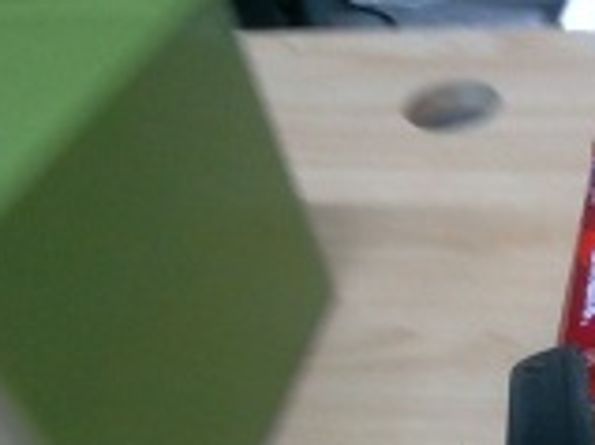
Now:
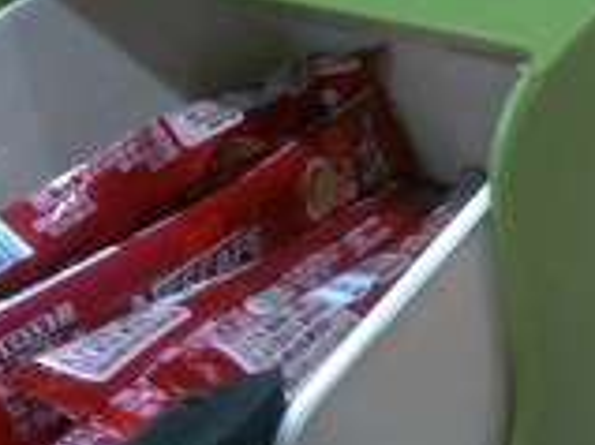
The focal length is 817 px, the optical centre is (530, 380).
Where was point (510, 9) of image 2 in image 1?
out of view
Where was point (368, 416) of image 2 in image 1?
out of view
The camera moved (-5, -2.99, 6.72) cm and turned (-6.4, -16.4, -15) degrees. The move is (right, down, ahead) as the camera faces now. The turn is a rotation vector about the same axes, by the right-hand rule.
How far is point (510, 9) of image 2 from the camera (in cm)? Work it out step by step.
Same point in image 1: out of view, so can't triangulate
Estimated depth: about 11.3 cm
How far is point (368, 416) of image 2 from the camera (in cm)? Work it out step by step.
Same point in image 1: out of view, so can't triangulate
Estimated depth: about 9.1 cm
